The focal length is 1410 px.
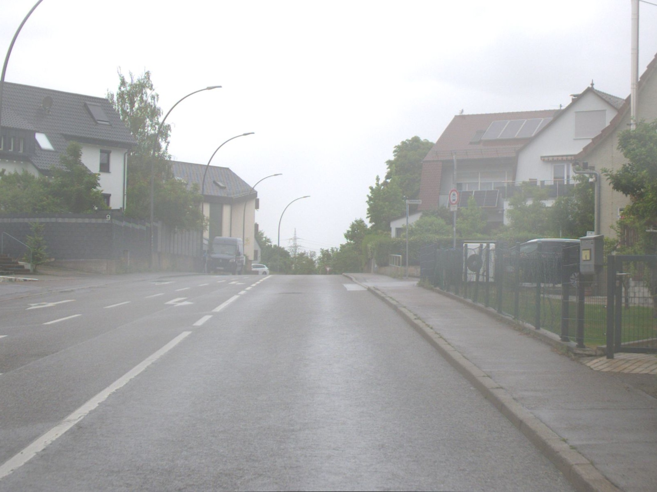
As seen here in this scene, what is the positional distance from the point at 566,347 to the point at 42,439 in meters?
7.87

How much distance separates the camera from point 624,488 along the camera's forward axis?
24.8ft

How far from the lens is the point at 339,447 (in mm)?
9602

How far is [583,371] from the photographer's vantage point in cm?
1391

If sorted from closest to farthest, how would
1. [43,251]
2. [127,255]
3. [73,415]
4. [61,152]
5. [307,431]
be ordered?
[307,431] → [73,415] → [43,251] → [127,255] → [61,152]

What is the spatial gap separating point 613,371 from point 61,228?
171 feet

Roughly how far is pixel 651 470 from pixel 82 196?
59.2 m

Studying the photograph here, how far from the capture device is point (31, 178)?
3096 inches

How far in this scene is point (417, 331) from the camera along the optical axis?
20.4m

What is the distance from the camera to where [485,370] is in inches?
550

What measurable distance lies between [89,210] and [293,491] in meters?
56.8

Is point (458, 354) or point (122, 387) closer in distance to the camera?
point (122, 387)

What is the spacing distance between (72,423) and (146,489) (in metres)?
2.97

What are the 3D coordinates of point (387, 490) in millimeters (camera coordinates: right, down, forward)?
(338, 1406, 8130)

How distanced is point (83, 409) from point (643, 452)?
503 centimetres

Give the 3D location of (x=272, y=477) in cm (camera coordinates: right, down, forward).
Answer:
(-34, 139, 848)

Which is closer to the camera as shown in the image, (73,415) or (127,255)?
(73,415)

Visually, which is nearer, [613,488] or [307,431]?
[613,488]

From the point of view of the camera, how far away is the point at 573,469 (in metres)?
8.37

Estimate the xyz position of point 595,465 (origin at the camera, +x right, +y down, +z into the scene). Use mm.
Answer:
(1579, 1294, 8325)

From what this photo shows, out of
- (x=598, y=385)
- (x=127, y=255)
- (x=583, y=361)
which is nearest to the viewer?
(x=598, y=385)

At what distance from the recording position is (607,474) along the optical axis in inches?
317

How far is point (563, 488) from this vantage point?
317 inches
